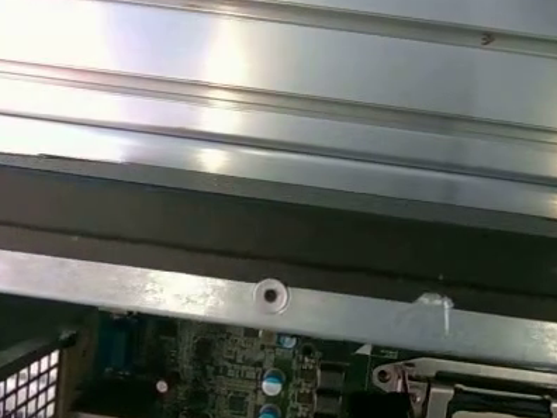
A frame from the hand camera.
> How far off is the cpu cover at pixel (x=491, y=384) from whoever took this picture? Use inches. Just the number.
8.6
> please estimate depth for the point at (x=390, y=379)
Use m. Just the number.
0.225
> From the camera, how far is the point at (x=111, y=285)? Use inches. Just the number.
3.3
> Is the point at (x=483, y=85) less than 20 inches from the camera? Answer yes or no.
Yes.
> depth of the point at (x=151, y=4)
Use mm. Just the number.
256
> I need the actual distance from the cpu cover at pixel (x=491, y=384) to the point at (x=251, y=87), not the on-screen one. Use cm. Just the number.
16.4
